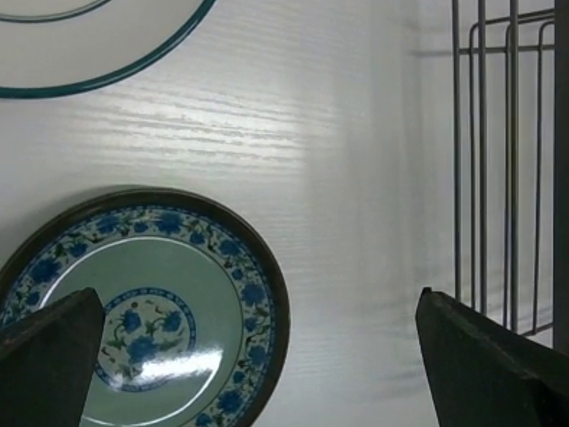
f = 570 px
Is point (187, 90) more than 20 centimetres from where the picture was taken? True or false? -> True.
I want to know how far point (399, 231) is from the camera. [centimetres] A rough figure will do. Just the number. -> 35
Q: distance between point (345, 94) and point (418, 188), in centimetres? A rough figure will do. Just the number. -> 8
Give me the range from the camera to point (345, 54). [centimetres] A rough figure will do. Just the number. -> 31
Give the depth of point (345, 94) relative to the camera. [centimetres] A rough figure will do. Just the number. -> 32
I want to know how far point (418, 188) is from the camera. [centimetres] A rough figure will do. Just the number. -> 35
